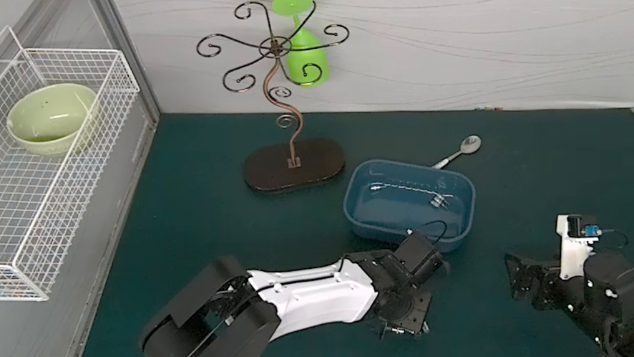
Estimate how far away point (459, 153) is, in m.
1.162
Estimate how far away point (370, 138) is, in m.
1.175
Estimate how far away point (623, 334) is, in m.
0.641
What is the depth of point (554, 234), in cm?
77.1
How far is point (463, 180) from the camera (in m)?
1.034
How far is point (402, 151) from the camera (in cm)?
115.5
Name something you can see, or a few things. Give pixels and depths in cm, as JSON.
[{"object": "metal spoon", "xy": [471, 143], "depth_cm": 116.2}, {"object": "dark metal scroll cup stand", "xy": [274, 172], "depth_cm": 109.3}, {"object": "green plastic goblet", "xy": [307, 64], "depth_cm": 84.6}, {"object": "blue plastic storage box", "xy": [381, 198], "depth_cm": 110.5}]
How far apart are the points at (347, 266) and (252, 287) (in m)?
0.159
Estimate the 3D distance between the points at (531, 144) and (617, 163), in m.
0.192
